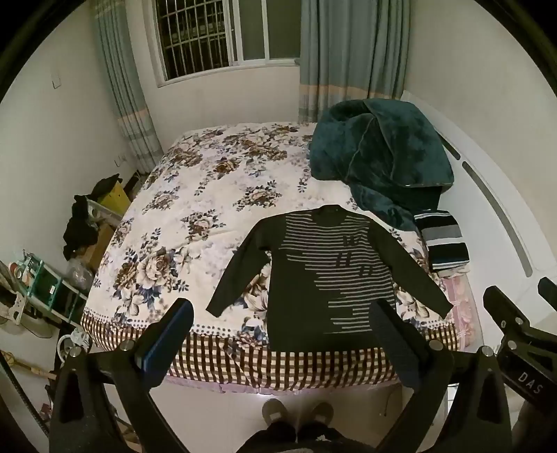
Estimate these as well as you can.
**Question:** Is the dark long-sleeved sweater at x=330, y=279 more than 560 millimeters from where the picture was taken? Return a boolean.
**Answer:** True

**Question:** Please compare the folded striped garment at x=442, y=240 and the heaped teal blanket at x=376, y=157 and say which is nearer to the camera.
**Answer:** Between the folded striped garment at x=442, y=240 and the heaped teal blanket at x=376, y=157, the one that comes first in depth is the folded striped garment.

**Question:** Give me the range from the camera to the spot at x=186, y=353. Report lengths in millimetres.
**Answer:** The spot at x=186, y=353 has a depth from the camera of 603 millimeters.

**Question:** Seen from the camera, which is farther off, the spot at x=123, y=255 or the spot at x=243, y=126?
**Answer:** From the camera's viewpoint, the farther of the spot at x=123, y=255 and the spot at x=243, y=126 is the spot at x=243, y=126.

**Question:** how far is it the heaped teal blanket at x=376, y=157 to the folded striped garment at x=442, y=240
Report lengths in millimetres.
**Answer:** Taking depth into account, the heaped teal blanket at x=376, y=157 and the folded striped garment at x=442, y=240 are 493 millimeters apart.

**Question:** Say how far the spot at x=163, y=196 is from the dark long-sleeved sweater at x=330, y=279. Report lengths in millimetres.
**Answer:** Straight-line distance, the spot at x=163, y=196 to the dark long-sleeved sweater at x=330, y=279: 996 millimeters.

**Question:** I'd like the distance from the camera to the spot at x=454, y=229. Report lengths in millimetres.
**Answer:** The spot at x=454, y=229 sits 743 millimeters from the camera.

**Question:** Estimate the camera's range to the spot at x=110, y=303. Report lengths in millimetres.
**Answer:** As far as I can tell, the spot at x=110, y=303 is 685 millimeters from the camera.

